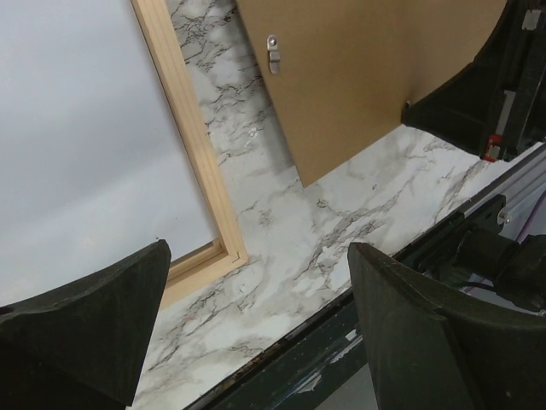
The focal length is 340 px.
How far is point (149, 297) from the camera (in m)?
0.124
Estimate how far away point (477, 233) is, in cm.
45.8
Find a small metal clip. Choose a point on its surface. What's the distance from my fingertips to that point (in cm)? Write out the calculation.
Where the fingertips would meet: pixel (260, 251), depth ≈ 14.9 cm
Small metal clip: pixel (271, 40), depth ≈ 22.8 cm
Forward = object depth − fingertip depth = 22.8 − 14.9 = 7.9 cm
Right of the fingertips ≈ 0.4 cm
Down from the fingertips ≈ -13.4 cm
Straight-line distance = √(forward² + right² + down²) = √(7.9² + 0.4² + (-13.4)²) = 15.6 cm
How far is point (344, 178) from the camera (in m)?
0.322
